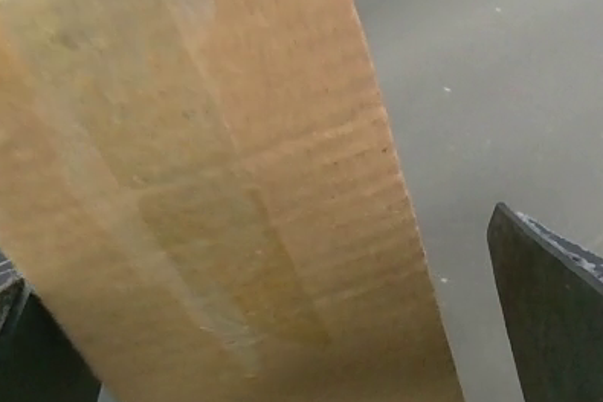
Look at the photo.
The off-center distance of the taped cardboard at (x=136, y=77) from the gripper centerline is 0.9 inches left.
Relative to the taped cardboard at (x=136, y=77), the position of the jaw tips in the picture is lower.
